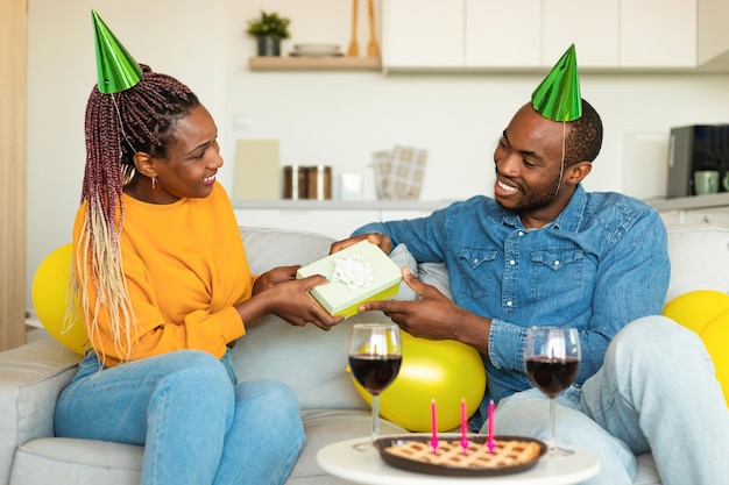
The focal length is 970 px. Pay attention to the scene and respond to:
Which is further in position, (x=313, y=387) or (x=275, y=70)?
(x=275, y=70)

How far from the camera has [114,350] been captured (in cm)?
208

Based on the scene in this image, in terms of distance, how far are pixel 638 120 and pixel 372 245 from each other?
365 centimetres

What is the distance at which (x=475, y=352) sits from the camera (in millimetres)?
2326

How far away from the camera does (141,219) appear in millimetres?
2211

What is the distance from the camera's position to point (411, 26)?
5.14 m

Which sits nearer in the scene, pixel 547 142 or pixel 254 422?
pixel 254 422

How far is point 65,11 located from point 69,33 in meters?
0.13

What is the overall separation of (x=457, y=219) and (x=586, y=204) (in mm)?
341

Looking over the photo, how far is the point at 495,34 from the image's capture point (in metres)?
5.14

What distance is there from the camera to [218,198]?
2414mm

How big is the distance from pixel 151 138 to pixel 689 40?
379 cm

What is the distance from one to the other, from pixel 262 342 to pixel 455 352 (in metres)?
0.52

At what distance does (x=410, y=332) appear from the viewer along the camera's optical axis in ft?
7.48

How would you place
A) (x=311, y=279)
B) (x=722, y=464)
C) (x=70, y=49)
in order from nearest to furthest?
(x=722, y=464), (x=311, y=279), (x=70, y=49)

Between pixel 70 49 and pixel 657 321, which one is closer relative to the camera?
pixel 657 321

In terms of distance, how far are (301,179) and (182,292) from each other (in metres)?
3.13

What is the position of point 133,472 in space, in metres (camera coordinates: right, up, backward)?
(-0.46, -0.46, -1.95)

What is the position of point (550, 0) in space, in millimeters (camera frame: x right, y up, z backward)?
(982, 1281, -5125)

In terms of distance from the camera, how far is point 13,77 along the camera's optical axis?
3.76m

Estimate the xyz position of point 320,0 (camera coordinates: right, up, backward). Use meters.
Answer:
(-0.25, 1.37, -5.47)

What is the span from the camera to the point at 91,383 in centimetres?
208

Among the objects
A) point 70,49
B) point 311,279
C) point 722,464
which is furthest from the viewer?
point 70,49
